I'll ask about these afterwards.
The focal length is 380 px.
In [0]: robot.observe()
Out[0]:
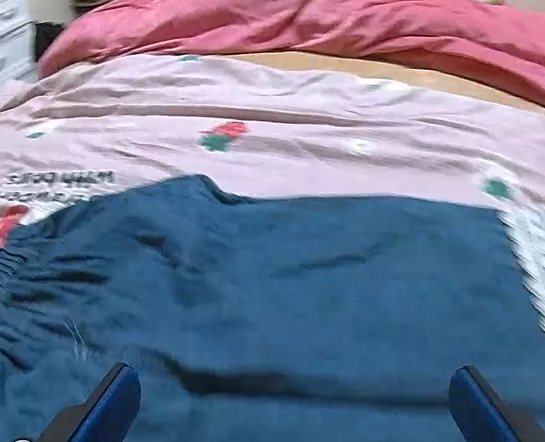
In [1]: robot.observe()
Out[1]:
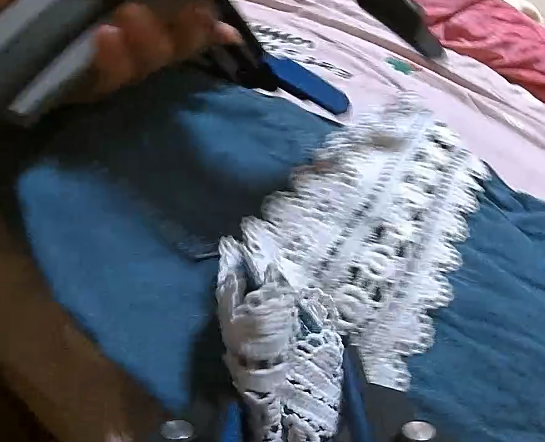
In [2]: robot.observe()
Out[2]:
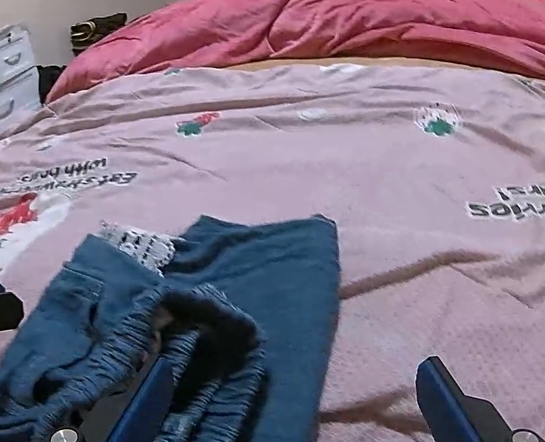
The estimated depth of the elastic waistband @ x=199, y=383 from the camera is 6.0 inches.
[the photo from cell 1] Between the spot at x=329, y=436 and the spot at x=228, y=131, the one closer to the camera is the spot at x=329, y=436.
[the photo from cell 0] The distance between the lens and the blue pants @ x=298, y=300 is 9.7 inches.
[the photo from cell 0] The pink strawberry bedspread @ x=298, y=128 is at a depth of 16.9 inches.
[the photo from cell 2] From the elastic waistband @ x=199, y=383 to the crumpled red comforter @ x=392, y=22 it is 32.4 inches.
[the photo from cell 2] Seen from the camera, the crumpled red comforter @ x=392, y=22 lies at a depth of 28.7 inches.
